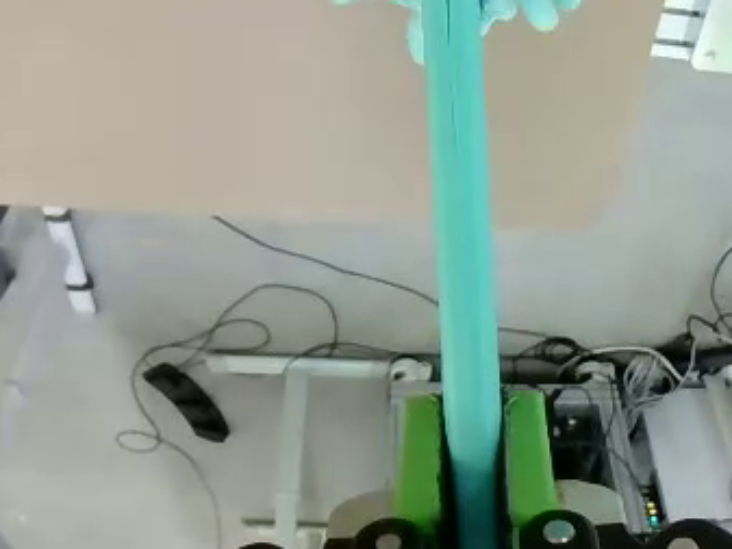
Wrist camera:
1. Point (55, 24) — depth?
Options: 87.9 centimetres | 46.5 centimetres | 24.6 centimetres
46.5 centimetres
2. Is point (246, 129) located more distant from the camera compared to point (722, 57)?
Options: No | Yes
No
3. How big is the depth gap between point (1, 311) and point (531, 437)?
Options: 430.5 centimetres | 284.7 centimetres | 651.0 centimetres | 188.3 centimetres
188.3 centimetres
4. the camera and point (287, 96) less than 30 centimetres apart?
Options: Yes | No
No
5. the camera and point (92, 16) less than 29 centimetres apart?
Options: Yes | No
No
